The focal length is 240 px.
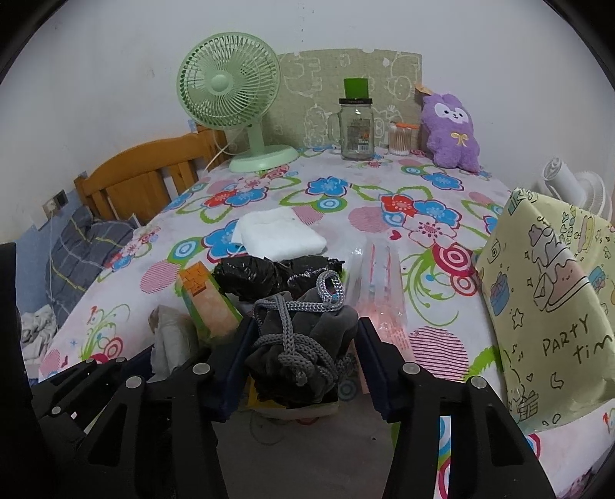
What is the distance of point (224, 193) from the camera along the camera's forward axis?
413 mm

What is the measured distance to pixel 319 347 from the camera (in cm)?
9.2

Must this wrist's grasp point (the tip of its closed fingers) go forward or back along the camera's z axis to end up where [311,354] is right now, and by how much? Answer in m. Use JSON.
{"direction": "back", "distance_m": 0.041}

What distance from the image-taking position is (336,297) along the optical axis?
0.116 m

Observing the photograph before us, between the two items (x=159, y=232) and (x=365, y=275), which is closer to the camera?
(x=365, y=275)

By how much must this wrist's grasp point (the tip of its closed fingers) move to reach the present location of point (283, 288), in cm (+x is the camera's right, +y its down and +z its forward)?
(-1.8, -1.7, 5.2)

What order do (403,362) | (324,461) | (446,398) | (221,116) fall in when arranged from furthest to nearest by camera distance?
1. (221,116)
2. (324,461)
3. (403,362)
4. (446,398)

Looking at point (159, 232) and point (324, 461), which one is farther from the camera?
point (159, 232)

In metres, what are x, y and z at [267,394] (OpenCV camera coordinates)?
(-0.017, 0.058, 0.092)

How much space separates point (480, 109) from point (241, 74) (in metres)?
0.616

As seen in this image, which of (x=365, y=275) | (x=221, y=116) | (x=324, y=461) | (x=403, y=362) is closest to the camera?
(x=403, y=362)

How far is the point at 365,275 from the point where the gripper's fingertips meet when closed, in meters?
0.071

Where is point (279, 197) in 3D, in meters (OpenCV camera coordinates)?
(-0.041, -0.103, 0.362)

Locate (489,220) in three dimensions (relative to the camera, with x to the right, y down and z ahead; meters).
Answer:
(0.267, -0.063, 0.264)

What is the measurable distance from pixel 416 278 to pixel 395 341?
0.265 feet

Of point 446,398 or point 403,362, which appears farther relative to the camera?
point 403,362

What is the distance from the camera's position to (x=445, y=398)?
6.0cm

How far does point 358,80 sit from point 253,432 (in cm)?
56.4

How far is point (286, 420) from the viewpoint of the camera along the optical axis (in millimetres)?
124

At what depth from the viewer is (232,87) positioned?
333 mm

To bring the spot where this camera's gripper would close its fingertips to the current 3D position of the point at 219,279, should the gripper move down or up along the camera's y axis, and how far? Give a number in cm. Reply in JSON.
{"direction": "up", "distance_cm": 2.5}

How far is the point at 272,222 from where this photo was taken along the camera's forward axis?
0.256m

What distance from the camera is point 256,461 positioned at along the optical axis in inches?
4.04

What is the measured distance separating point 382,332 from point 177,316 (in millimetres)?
141

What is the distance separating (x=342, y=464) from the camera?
3.87 inches

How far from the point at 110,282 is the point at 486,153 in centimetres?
91.7

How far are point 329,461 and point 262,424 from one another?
48mm
